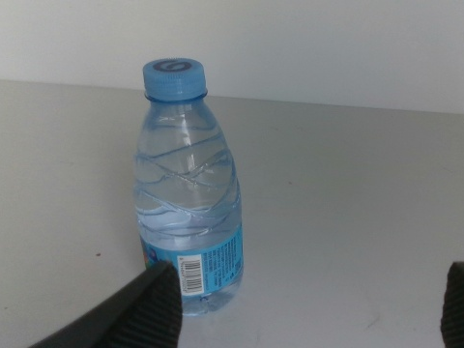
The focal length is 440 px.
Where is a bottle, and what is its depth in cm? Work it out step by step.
Pixel: (188, 189)
Opposite edges: (135, 189), (238, 184)
Size in pixels = sqrt((238 - 135)^2 + (189 - 184)^2) = 103 px
Real size ≈ 6.0 cm
Distance = focal length * real size / size in pixels = 440 * 6.0 / 103 = 25.6 cm
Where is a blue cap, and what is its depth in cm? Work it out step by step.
Pixel: (174, 80)
Opposite edges: (144, 82), (204, 77)
Size in pixels = sqrt((204 - 144)^2 + (82 - 77)^2) = 60 px
Real size ≈ 3.0 cm
Distance = focal length * real size / size in pixels = 440 * 3.0 / 60 = 22.0 cm
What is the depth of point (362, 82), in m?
0.622
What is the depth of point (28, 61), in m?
0.630
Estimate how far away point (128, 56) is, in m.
0.619
